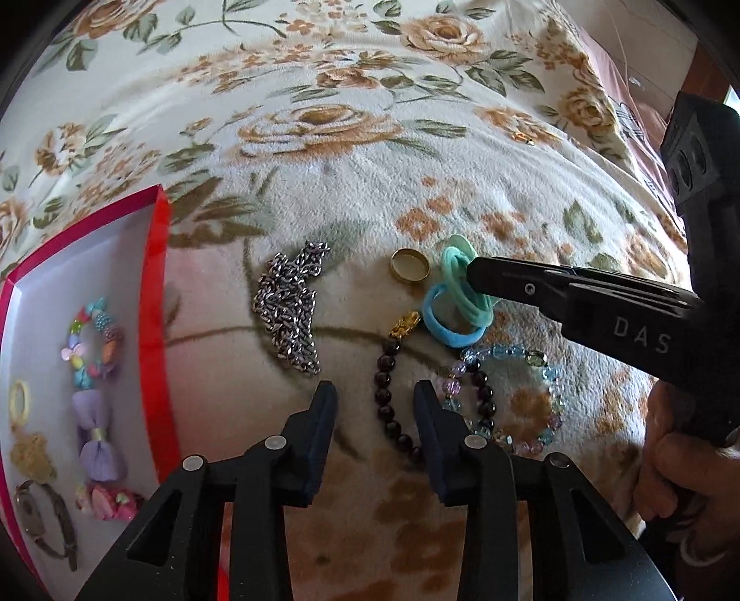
pixel (419,81) vs pixel (265,197), which is further away
A) pixel (265,197) B) pixel (419,81)
=> B
If I'm looking through this camera, how far away is pixel (329,164)?
A) 19 cm B) 38 cm
=> A
Find the distance between pixel (329,164) and pixel (265,197).
A) 5 cm B) 3 cm C) 2 cm D) 1 cm
=> A
Work out which of pixel (554,108) and pixel (430,313) is closer to the camera.
A) pixel (430,313) B) pixel (554,108)
=> A
